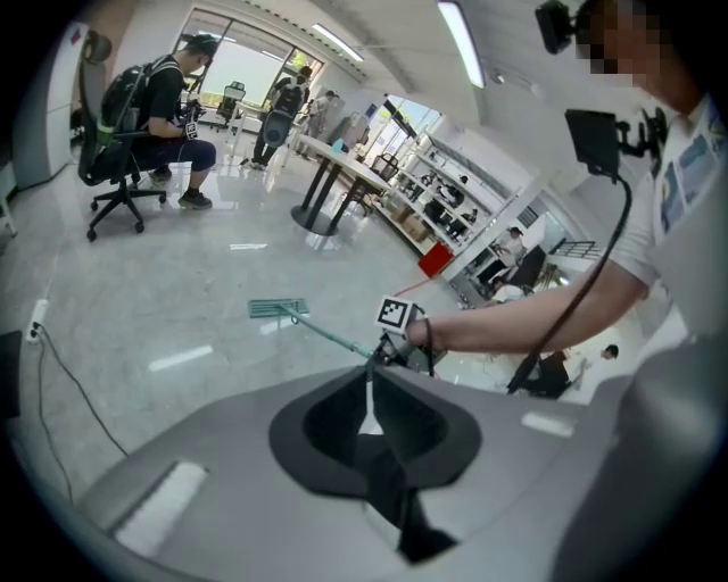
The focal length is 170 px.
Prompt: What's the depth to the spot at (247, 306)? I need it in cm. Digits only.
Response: 78.4

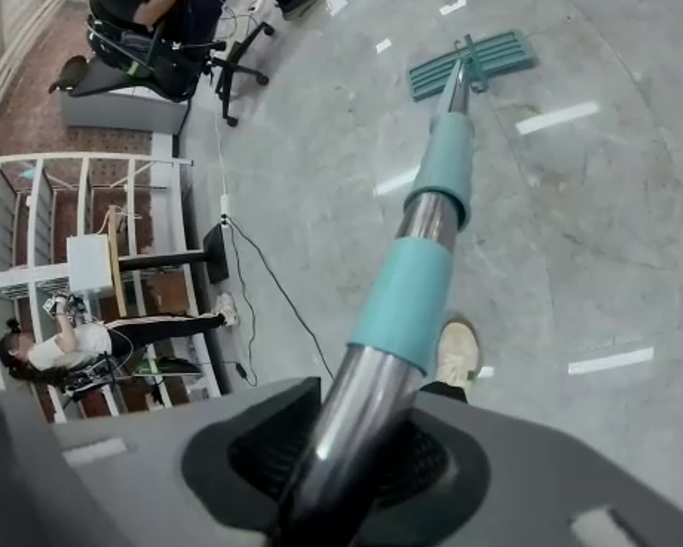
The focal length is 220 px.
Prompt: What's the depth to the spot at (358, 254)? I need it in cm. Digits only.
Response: 70.7

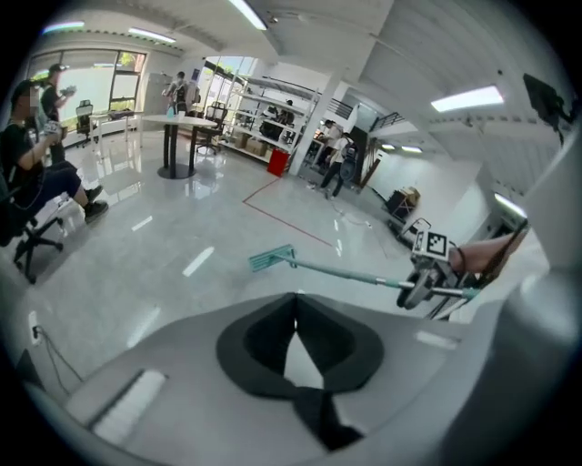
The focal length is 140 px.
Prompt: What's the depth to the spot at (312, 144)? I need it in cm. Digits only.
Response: 293.7

